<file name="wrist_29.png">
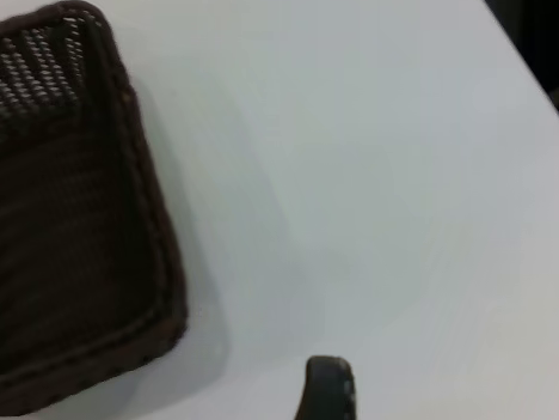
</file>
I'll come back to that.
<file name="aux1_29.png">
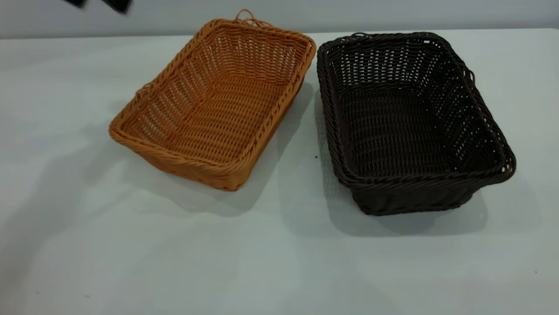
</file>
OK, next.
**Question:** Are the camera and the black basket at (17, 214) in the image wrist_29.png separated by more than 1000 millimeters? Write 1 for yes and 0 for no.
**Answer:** 0

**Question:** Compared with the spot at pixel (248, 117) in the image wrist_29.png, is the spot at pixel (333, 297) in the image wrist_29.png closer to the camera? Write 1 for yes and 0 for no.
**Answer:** 1

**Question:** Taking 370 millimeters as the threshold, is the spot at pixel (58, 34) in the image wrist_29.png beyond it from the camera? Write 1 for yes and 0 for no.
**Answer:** 1

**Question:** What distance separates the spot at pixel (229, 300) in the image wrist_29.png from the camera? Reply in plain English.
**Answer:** Its depth is about 532 millimeters.

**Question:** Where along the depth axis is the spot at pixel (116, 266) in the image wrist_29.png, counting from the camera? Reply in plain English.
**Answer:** Around 543 millimeters.

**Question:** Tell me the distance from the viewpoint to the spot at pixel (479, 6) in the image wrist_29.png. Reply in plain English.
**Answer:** The spot at pixel (479, 6) in the image wrist_29.png sits about 635 millimeters away.

